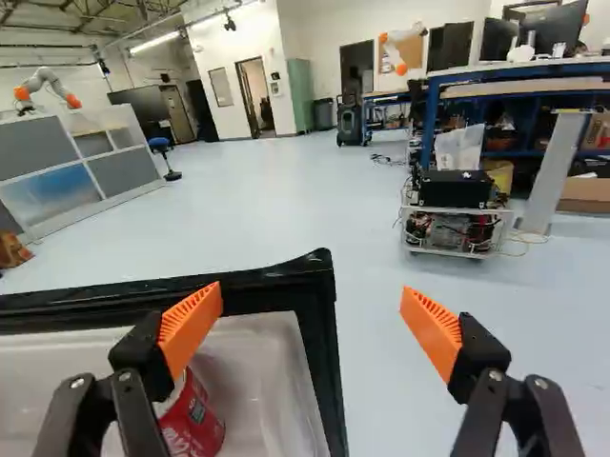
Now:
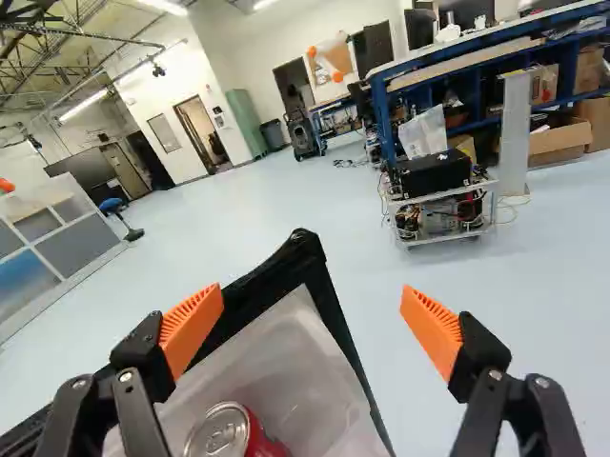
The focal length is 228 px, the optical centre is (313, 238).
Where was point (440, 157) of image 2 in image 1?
[464, 175]
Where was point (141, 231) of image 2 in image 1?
[179, 174]
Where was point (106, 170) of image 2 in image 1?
[161, 110]
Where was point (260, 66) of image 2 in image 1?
[329, 40]
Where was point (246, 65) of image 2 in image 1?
[315, 36]
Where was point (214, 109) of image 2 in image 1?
[273, 75]
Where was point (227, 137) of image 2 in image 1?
[278, 105]
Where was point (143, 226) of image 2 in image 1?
[182, 170]
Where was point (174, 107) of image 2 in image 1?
[236, 63]
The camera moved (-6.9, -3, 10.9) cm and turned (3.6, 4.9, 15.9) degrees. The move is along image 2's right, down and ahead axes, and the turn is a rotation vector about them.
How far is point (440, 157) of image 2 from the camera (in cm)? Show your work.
Match in image 1: (464, 175)
Lens distortion: small
Corrected for the turn = (464, 175) rotated by (-3.6, -4.9, -15.9) degrees = (416, 159)
Parallax in x = 416 - 440 = -24 px
Pixels from centre = 416 - 313 = 103 px
Depth = (focal length * move right - pixels from centre * move ahead) / parallax = (228 * (-6.9) - 103 * 10.9) / (-24) = (-1573.2 - 1122.7) / (-24) = -2695.9 / (-24) = 112.3 cm
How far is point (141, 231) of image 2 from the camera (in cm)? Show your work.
Match in image 1: (179, 174)
Lens distortion: small
Corrected for the turn = (179, 174) rotated by (-3.6, -4.9, -15.9) degrees = (142, 229)
Parallax in y = 229 - 231 = -2 px, too small to triangulate
Depth: about 372.7 cm
